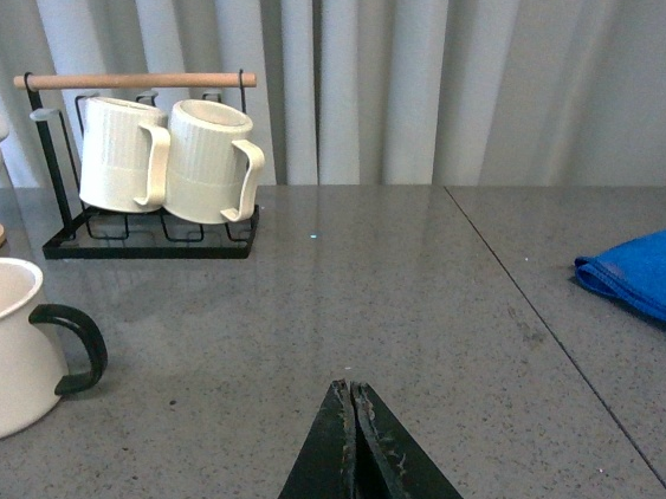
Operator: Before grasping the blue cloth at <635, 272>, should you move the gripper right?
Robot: Yes.
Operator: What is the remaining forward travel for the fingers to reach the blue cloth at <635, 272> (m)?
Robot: I'd say 0.277 m.
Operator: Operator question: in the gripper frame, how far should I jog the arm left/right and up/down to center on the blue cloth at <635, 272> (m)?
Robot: Move 0.284 m right and 0.120 m down.
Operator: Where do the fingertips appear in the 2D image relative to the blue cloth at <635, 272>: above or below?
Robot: The fingertips appear below the blue cloth at <635, 272> in the 2D image.
